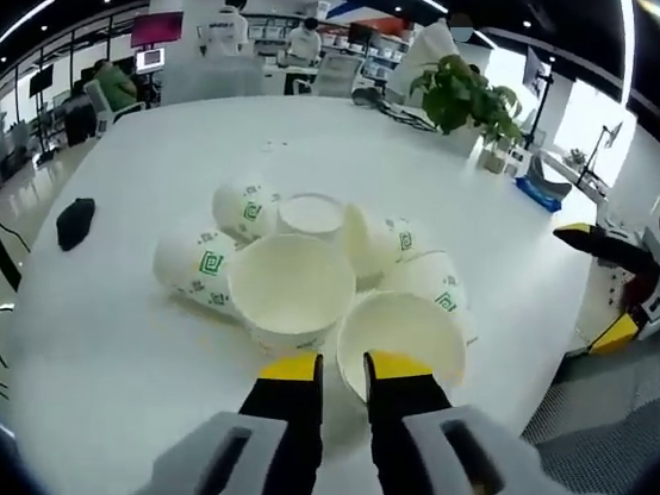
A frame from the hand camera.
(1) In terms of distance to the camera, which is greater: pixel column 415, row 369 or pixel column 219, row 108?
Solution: I'd go with pixel column 219, row 108.
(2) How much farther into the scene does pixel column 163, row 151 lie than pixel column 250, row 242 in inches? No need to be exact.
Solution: 6 inches.
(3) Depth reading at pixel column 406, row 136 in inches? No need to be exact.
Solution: 28 inches or so.
